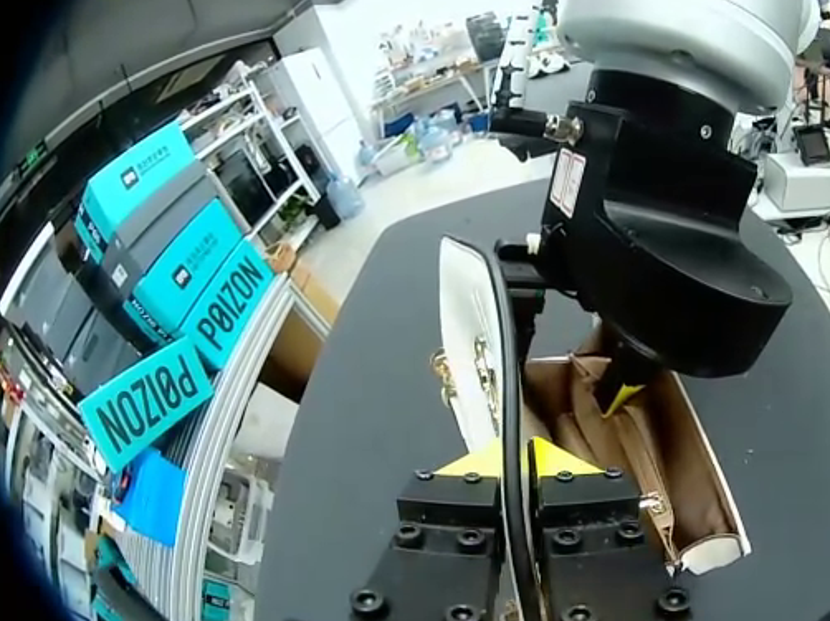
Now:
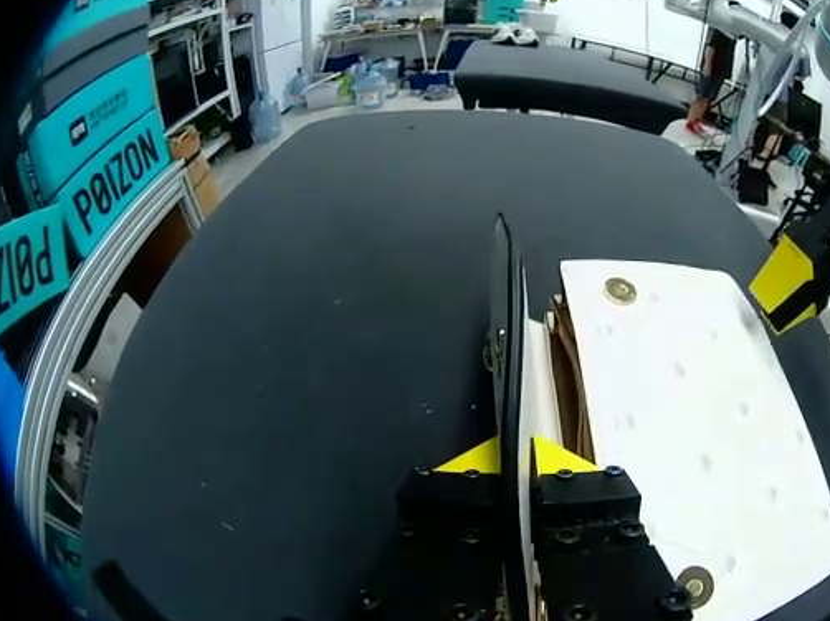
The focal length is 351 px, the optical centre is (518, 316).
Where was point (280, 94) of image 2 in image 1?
[352, 170]
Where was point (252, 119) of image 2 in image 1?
[332, 199]
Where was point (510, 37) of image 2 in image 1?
[540, 69]
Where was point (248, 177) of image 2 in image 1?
[350, 293]
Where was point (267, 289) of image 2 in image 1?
[389, 390]
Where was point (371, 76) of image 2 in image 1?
[431, 132]
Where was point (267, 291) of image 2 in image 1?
[389, 391]
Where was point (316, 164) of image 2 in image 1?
[401, 274]
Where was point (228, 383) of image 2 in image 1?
[375, 456]
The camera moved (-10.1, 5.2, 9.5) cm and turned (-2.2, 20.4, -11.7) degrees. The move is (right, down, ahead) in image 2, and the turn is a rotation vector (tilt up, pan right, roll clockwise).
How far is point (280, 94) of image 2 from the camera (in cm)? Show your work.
In image 1: (352, 170)
Lens distortion: too large to triangulate
Depth ≈ 253.4 cm
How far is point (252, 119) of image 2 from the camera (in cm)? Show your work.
In image 1: (332, 199)
Lens distortion: too large to triangulate
Depth ≈ 211.2 cm
